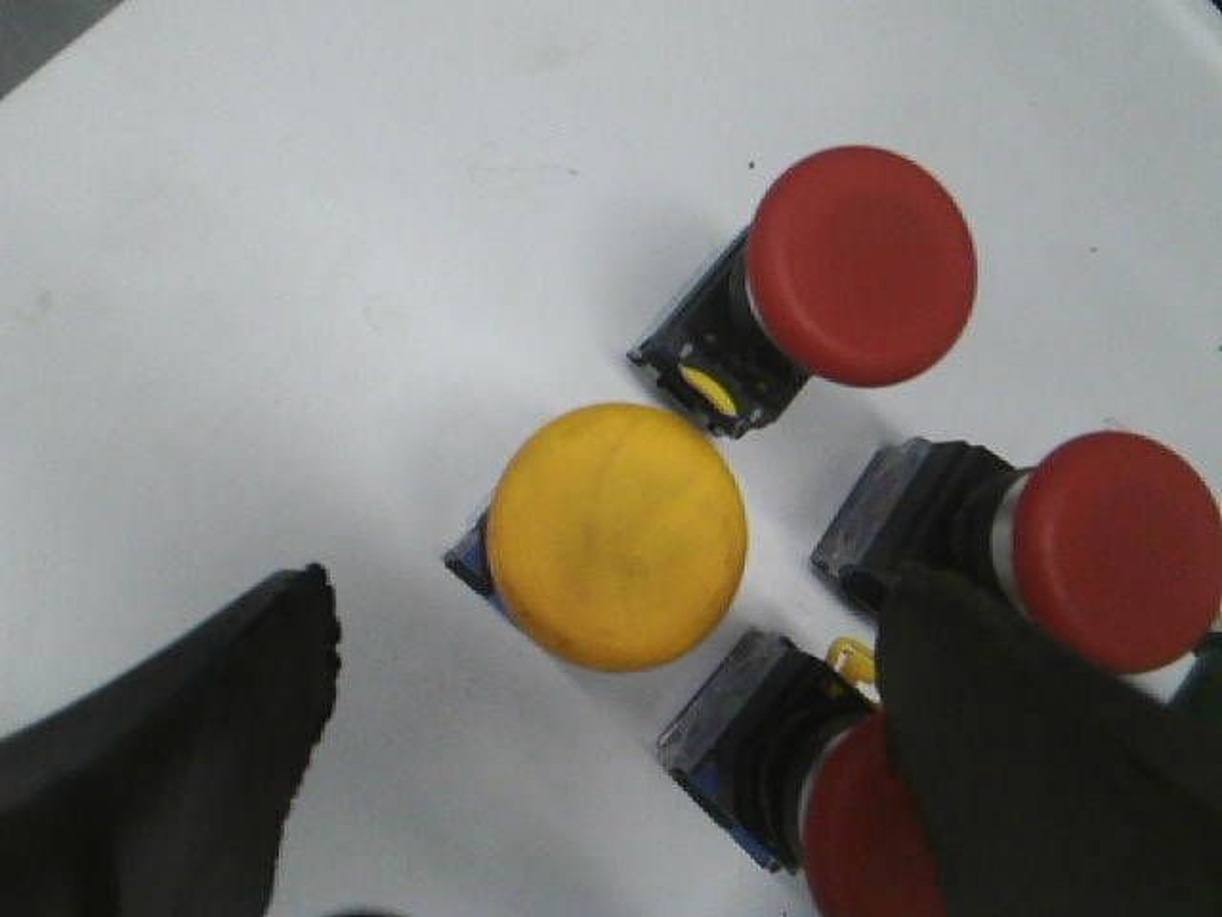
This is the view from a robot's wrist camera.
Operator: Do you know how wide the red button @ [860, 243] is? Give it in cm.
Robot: 3.7 cm wide.
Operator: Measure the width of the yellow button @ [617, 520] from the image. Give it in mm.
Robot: 38 mm
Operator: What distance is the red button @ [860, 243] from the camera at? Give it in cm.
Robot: I'd say 14.7 cm.
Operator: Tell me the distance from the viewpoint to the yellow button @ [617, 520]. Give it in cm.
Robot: Approximately 13.3 cm.
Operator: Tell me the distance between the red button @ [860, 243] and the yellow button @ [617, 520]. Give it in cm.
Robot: Looks like 5.8 cm.
